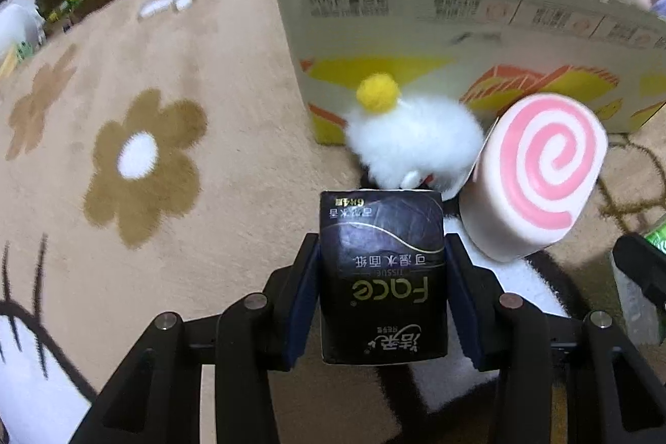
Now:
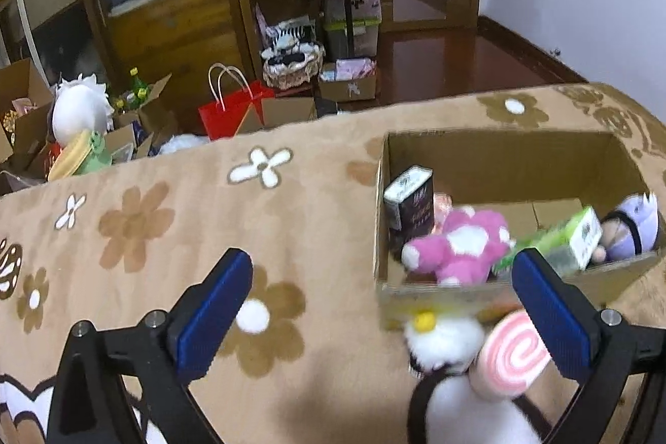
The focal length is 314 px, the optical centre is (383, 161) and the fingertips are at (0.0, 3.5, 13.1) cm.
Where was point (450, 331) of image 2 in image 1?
[424, 111]
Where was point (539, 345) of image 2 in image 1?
[579, 146]
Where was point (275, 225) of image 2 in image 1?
[179, 41]
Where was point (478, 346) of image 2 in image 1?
[476, 149]
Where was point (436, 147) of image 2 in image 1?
out of view
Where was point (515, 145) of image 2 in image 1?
out of view
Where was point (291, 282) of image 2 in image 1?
[189, 100]
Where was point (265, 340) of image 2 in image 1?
[149, 185]
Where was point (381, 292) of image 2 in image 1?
out of view
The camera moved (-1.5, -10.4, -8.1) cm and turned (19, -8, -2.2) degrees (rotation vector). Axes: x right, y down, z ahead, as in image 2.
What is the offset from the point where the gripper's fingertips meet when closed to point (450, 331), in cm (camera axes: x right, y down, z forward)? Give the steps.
Match in image 1: (424, 111)
Lens distortion: too large to triangulate
Estimated depth ≈ 20.5 cm
Right of the camera ≈ 5.0 cm
Down from the camera ≈ 12.7 cm
Offset = (right, down, depth) - fingertips = (5.0, 12.7, 20.5) - (0.0, 3.5, 13.1) = (5.0, 9.2, 7.4) cm
Would the fingertips close on that exact spot? no
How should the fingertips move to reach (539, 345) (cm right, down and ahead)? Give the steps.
Match in image 1: (579, 146)
Lens distortion: too large to triangulate
Estimated depth ≈ 18.6 cm
Right of the camera ≈ 11.9 cm
Down from the camera ≈ 14.0 cm
Offset = (right, down, depth) - fingertips = (11.9, 14.0, 18.6) - (0.0, 3.5, 13.1) = (11.9, 10.5, 5.5) cm
Would the fingertips close on that exact spot? no
